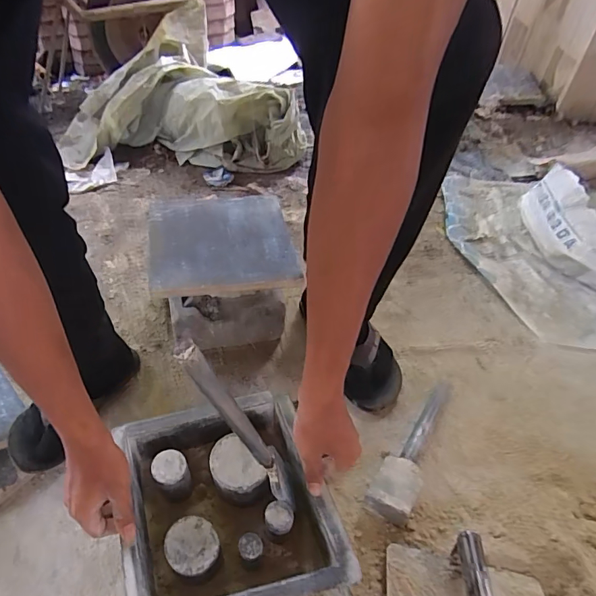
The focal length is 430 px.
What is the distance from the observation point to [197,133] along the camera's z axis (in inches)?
48.97

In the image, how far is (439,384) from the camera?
75.3 centimetres

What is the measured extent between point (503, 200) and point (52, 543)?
1.18 metres

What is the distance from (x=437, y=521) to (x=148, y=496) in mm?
385

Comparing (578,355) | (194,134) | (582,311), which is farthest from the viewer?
(194,134)

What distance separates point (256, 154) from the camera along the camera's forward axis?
4.111 feet

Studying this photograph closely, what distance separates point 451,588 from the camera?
497 mm

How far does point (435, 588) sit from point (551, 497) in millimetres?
220

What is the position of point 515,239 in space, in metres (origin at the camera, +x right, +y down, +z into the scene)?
(0.451, -0.115, 1.054)

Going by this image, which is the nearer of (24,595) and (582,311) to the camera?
(24,595)

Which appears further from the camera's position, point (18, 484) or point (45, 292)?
point (18, 484)

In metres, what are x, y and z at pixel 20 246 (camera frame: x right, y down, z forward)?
(-0.234, -0.044, 0.327)

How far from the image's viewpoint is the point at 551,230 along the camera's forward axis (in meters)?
0.95

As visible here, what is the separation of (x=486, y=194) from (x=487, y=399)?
1.993ft

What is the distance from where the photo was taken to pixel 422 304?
0.89 m

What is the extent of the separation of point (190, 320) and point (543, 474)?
0.56 m

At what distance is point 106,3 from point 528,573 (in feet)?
5.82

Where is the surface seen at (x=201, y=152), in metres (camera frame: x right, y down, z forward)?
(-0.296, -0.414, 1.265)

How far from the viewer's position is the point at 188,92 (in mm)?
1241

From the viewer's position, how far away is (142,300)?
84.3 cm

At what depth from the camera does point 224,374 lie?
74.4 centimetres

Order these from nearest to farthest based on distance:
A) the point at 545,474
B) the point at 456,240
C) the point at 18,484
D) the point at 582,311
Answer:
the point at 18,484 < the point at 545,474 < the point at 582,311 < the point at 456,240

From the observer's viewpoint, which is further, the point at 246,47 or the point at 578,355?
the point at 246,47
